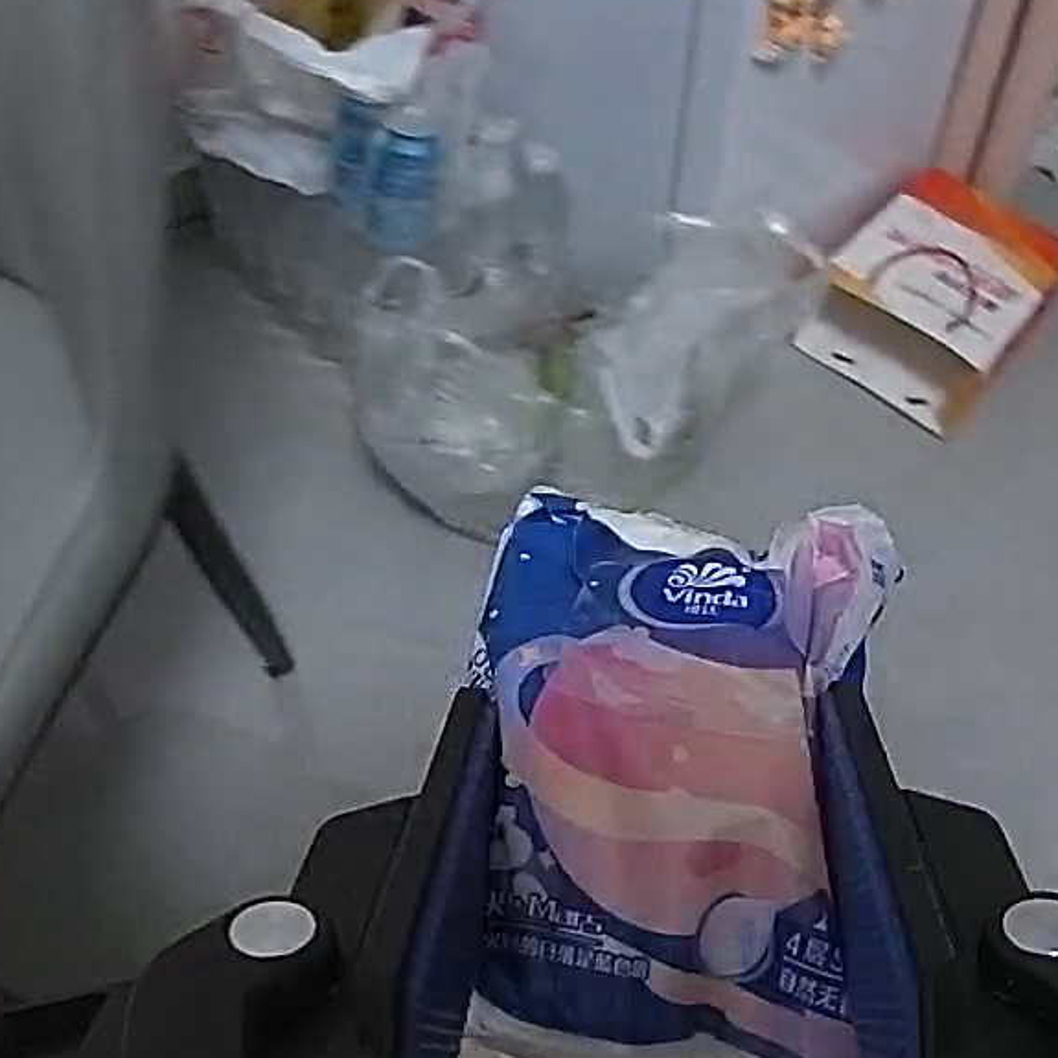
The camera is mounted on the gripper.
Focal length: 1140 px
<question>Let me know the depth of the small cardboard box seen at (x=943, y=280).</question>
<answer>About 46 inches</answer>
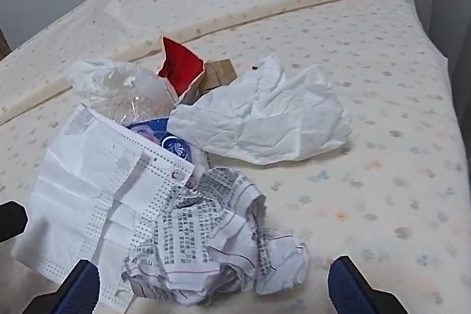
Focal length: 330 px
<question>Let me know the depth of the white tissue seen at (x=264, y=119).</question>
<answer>About 8 inches</answer>
